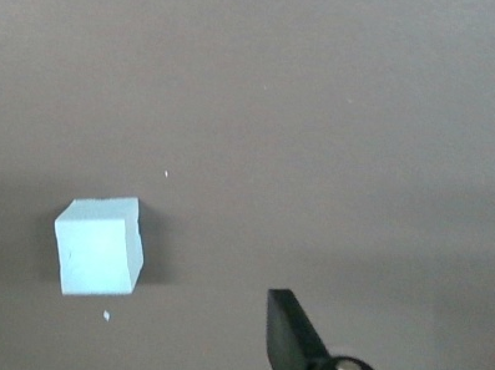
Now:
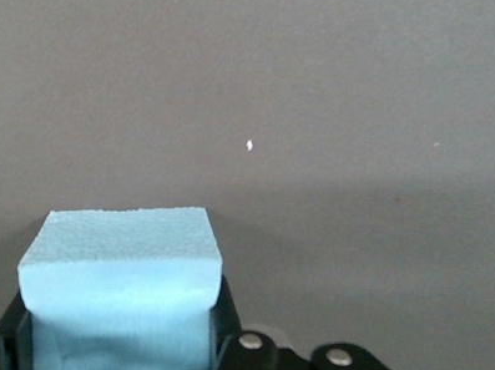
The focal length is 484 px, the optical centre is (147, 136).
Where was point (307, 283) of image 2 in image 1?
[189, 238]
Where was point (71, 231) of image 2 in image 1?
[81, 206]
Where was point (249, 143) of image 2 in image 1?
[166, 172]
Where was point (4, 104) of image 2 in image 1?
[58, 149]
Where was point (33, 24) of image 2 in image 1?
[72, 116]
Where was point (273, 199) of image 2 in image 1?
[174, 199]
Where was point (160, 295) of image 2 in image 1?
[108, 233]
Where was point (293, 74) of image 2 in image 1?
[185, 144]
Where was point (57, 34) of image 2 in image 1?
[82, 121]
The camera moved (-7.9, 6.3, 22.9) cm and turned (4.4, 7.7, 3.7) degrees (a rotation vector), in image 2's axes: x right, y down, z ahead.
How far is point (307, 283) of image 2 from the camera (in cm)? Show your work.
Same point in image 1: (189, 238)
Lens distortion: small
Without the rotation = (189, 238) rotated by (-4.4, -7.7, -3.7) degrees = (132, 276)
Disparity in x = 132 - 307 = -175 px
Pixels from centre = 132 - 147 = -15 px
Depth = (focal length × move right - pixels from centre × move ahead) / disparity = (484 × (-7.9) - (-15) × 22.9) / (-175) = (-3823.6 - (-343.5)) / (-175) = -3480.1 / (-175) = 19.9 cm
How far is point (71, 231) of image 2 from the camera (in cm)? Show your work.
Same point in image 1: (81, 206)
Lens distortion: small
Without the rotation = (81, 206) rotated by (-4.4, -7.7, -3.7) degrees = (18, 253)
Disparity in x = 18 - 71 = -53 px
Pixels from centre = 18 - 147 = -129 px
Depth = (focal length × move right - pixels from centre × move ahead) / disparity = (484 × (-7.9) - (-129) × 22.9) / (-53) = (-3823.6 - (-2954.1)) / (-53) = -869.5 / (-53) = 16.4 cm
